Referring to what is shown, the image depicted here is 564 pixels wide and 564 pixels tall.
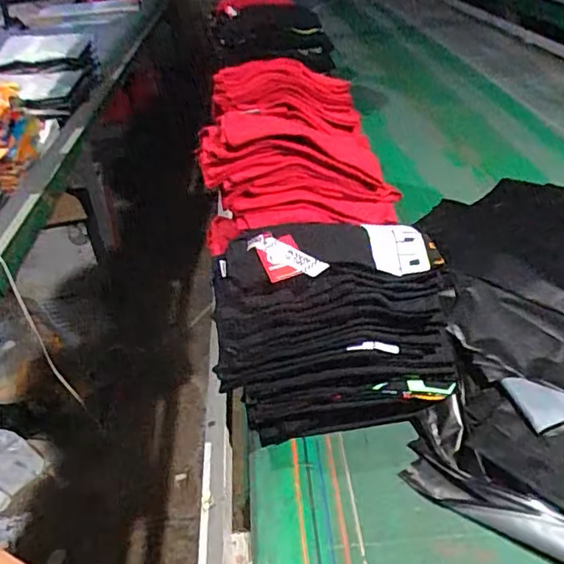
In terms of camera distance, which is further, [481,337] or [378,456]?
[481,337]

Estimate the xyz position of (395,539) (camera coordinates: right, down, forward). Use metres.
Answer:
(0.128, 0.289, 0.635)

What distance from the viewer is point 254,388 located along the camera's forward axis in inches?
28.57

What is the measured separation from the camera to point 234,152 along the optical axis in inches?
35.83

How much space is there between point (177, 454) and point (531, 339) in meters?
1.381

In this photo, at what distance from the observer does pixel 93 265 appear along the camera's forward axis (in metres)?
2.745

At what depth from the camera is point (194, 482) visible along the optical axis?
1801mm

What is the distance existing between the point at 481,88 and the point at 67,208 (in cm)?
186.3

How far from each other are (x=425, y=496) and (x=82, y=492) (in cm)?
152.5

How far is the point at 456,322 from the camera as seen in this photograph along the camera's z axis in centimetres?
86.1

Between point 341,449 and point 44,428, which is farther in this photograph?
point 44,428

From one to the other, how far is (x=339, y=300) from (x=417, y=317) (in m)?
0.105

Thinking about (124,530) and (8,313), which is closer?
(124,530)

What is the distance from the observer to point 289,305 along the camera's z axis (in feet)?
2.262

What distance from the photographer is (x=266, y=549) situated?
643mm

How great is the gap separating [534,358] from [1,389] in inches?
75.74

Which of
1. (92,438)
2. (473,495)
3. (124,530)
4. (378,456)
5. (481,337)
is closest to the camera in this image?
(473,495)

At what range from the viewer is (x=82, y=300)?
8.862ft

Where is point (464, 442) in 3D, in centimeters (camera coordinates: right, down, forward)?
(22.7, 19.8, 70.0)

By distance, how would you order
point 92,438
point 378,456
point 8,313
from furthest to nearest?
point 8,313
point 92,438
point 378,456

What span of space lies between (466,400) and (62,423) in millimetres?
1709

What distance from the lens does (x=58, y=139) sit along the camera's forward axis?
1961mm

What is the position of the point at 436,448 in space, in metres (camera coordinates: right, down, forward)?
(0.197, 0.213, 0.723)
